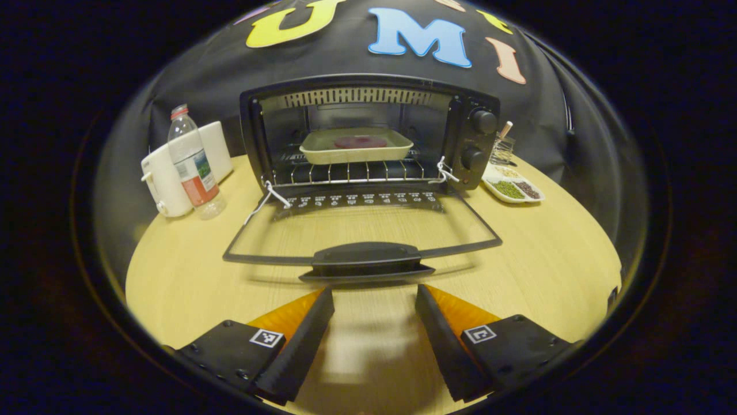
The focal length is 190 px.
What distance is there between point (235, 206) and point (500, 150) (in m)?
0.643

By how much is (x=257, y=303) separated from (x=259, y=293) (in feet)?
0.047

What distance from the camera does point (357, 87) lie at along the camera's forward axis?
0.166 metres

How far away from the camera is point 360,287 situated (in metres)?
0.162

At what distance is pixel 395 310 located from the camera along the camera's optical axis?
5.59 inches

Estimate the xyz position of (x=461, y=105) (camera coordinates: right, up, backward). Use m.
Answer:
(0.120, 0.156, -0.179)

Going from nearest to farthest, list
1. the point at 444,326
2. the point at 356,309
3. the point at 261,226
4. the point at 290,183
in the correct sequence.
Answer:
the point at 444,326 → the point at 356,309 → the point at 261,226 → the point at 290,183

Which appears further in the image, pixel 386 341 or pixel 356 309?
pixel 356 309

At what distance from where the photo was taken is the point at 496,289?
0.148 metres

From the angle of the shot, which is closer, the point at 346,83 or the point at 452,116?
the point at 346,83

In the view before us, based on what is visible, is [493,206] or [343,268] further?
[493,206]

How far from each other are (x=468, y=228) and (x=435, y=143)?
0.152m

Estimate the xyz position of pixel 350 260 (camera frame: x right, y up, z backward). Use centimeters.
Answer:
(-1.4, -4.4, -14.1)

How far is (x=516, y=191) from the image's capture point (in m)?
0.282

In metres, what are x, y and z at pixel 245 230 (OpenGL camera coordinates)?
(-0.181, -0.032, -0.225)

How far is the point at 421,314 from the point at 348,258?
0.080 meters

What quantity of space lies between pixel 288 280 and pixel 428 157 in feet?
0.933

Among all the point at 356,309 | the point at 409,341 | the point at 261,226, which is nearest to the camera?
the point at 409,341

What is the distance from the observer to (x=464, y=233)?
22.1 cm

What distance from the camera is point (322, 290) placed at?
0.137m

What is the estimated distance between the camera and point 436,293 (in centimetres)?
12.4

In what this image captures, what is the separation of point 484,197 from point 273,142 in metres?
0.371

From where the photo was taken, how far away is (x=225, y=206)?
27.9cm
